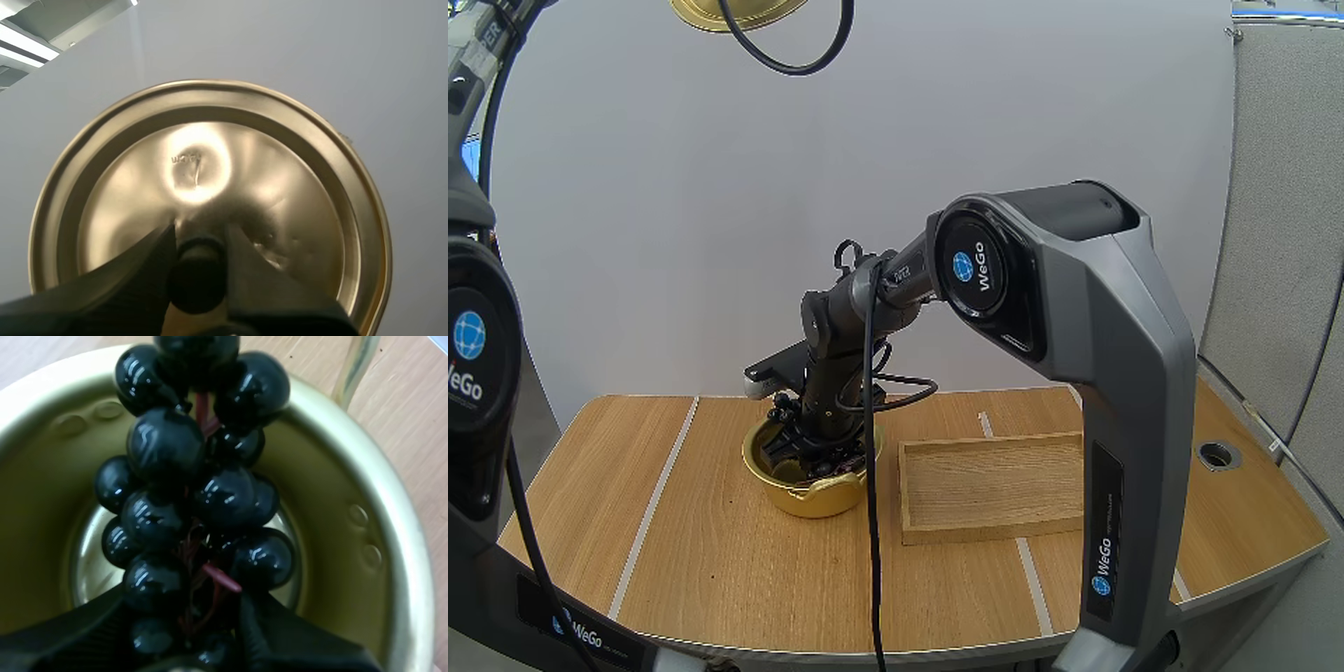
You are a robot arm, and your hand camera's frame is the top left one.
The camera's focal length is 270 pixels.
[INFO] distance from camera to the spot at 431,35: 367 mm
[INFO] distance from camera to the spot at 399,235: 365 mm
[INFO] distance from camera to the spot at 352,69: 369 mm
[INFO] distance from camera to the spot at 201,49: 374 mm
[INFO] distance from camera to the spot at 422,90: 366 mm
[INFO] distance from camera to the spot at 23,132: 378 mm
